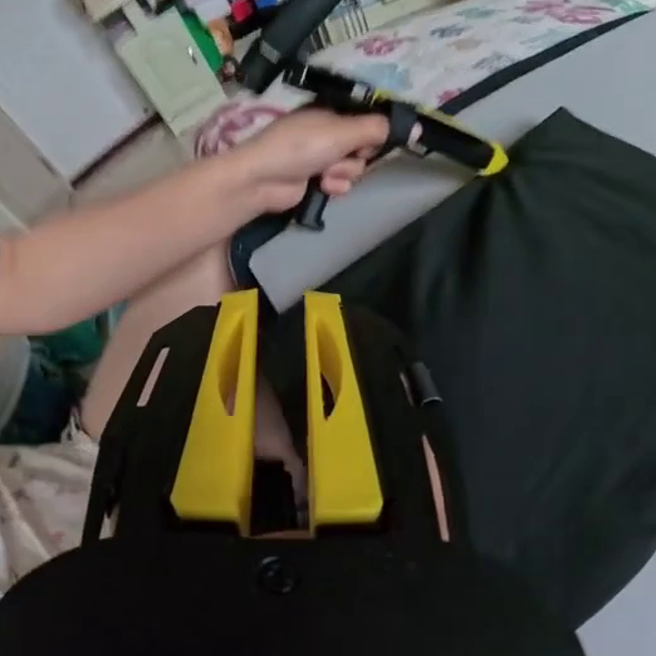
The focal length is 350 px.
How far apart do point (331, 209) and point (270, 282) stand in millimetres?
108

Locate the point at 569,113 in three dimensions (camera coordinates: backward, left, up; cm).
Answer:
(-30.9, -28.2, 23.0)

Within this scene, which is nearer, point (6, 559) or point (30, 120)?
point (6, 559)

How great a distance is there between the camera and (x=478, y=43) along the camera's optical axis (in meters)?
0.533

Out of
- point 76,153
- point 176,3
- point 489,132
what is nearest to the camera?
point 489,132

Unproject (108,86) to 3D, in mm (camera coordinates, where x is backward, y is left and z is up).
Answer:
(-2105, 1729, 1968)

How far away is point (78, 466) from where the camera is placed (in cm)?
30.1

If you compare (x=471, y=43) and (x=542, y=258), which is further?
(x=471, y=43)

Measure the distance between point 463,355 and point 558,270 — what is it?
0.344 feet

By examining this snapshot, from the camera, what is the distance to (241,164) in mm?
258

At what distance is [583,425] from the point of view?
0.186m

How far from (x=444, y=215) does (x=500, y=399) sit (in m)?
0.170

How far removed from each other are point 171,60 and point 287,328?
98.11 inches

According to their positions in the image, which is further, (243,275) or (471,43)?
(471,43)

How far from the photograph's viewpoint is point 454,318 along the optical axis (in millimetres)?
241

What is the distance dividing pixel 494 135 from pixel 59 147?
3.353m

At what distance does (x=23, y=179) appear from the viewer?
72.07 inches

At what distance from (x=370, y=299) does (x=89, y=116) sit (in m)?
3.246

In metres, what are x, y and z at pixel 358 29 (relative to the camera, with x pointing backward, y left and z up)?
(-2.082, -0.306, 2.185)

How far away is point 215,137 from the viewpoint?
23.85 inches

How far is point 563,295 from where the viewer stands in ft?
0.755

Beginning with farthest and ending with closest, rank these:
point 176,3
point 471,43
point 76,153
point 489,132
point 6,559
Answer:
point 76,153 > point 176,3 > point 471,43 > point 489,132 > point 6,559

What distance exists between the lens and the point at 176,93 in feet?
6.410
